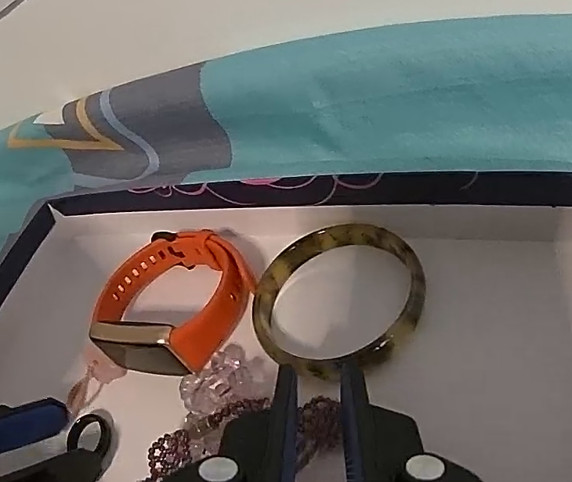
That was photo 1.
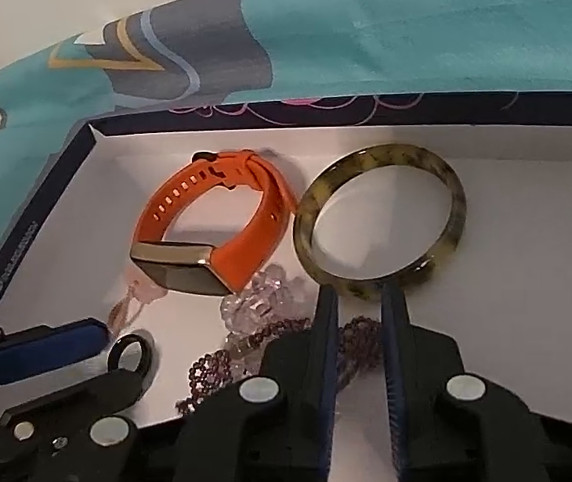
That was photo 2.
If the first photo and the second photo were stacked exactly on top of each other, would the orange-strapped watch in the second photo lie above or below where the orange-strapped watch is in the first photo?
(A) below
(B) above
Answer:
B
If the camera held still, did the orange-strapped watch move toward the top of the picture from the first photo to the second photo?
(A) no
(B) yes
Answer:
B
